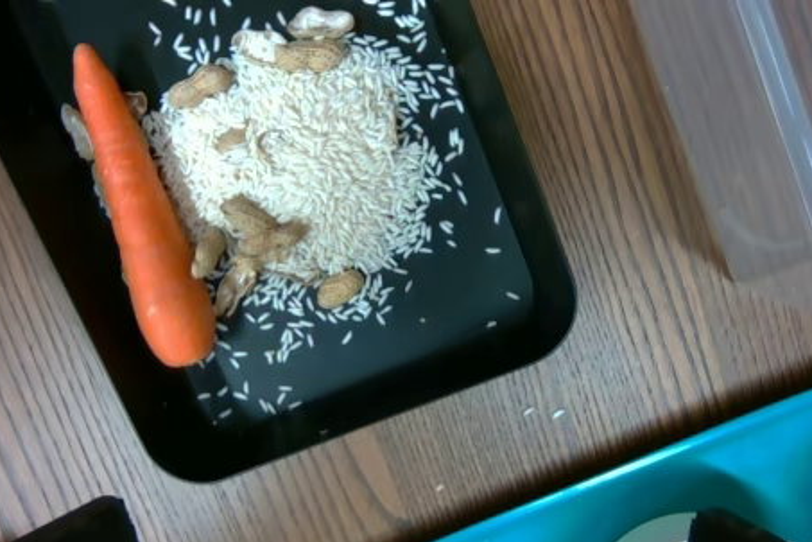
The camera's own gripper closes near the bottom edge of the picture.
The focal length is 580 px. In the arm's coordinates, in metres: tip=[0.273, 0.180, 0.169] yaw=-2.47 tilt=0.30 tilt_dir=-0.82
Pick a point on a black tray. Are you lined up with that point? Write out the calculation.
Black tray: pixel (413, 359)
Going straight down, the gripper lands at: (419, 341)
Gap right in the picture ≈ -0.003 m
Gap up in the picture ≈ -0.009 m
Picture right, in the arm's axes = (cos(yaw), sin(yaw)) = (cos(-2.47), sin(-2.47)) = (-0.783, -0.622)
Picture up, in the arm's axes = (-sin(yaw), cos(yaw)) = (0.622, -0.783)
Move = gap right × picture right + gap up × picture up = -0.003 × (-0.783, -0.622) + (-0.009) × (0.622, -0.783) = (-0.003, 0.009) m
Target = tip + move = (0.273, 0.180) + (-0.003, 0.009) = (0.270, 0.189) m
Length of the move = √((-0.003)² + 0.009²) = 0.009 m
Lined up (within 0.02 m)? 0.009 < 0.02, so yes
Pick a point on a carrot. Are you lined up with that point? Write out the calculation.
Carrot: pixel (169, 295)
Going straight down, the gripper lands at: (419, 341)
Gap right in the picture ≈ -0.104 m
Gap up in the picture ≈ 0.022 m
Picture right, in the arm's axes = (cos(yaw), sin(yaw)) = (cos(-2.47), sin(-2.47)) = (-0.783, -0.622)
Picture up, in the arm's axes = (-sin(yaw), cos(yaw)) = (0.622, -0.783)
Move = gap right × picture right + gap up × picture up = -0.104 × (-0.783, -0.622) + 0.022 × (0.622, -0.783) = (0.095, 0.047) m
Target = tip + move = (0.273, 0.180) + (0.095, 0.047) = (0.368, 0.227) m
Length of the move = √(0.095² + 0.047²) = 0.106 m
Lined up (within 0.02 m)? 0.106 ≥ 0.02, so no
